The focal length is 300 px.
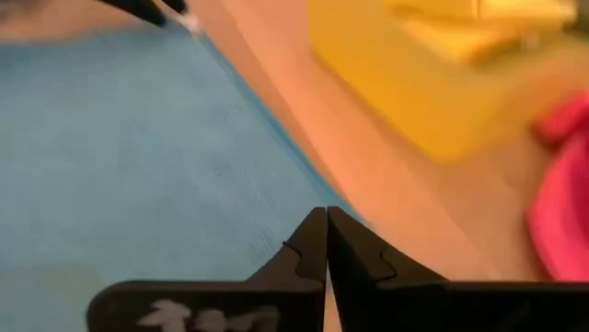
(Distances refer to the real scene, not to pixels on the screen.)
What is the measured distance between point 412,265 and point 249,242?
10.4 cm

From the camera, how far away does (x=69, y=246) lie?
151 millimetres

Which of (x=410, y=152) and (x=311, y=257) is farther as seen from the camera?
(x=410, y=152)

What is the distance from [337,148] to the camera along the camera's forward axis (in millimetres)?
197

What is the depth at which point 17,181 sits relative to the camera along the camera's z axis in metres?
0.17

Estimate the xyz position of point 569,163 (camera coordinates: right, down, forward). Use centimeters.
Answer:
(15.6, -0.2, 16.9)

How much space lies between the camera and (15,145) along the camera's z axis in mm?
193

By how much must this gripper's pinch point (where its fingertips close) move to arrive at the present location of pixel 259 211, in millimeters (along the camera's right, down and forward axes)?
(-31, 6, 57)

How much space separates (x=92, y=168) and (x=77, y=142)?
0.03 meters

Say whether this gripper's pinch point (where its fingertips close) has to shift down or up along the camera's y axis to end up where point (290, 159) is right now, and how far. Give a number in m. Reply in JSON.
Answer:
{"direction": "up", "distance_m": 0.024}

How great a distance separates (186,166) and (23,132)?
12.0cm

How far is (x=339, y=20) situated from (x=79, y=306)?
0.23 metres

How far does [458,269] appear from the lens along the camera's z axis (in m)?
0.15

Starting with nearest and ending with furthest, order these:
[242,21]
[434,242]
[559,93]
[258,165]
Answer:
[434,242], [258,165], [559,93], [242,21]

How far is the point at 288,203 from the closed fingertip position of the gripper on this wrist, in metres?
0.06

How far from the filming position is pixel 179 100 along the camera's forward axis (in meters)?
0.23

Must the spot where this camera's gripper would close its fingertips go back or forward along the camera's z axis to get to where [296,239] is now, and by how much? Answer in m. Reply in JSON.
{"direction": "back", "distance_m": 0.032}

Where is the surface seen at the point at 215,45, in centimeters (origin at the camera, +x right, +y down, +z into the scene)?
(-7.5, -11.3, 27.6)

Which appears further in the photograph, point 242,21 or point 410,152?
point 242,21

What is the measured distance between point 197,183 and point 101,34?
218 mm

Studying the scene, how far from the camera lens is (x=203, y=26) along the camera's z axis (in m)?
0.30

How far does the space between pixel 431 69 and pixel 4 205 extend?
0.25m

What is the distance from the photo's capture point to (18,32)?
0.932 ft

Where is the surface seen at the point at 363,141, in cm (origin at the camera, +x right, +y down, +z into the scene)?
(4.5, -1.8, 20.1)

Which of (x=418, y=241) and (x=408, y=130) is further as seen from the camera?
(x=408, y=130)

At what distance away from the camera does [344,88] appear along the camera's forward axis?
0.779 ft

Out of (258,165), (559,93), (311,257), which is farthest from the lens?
(559,93)
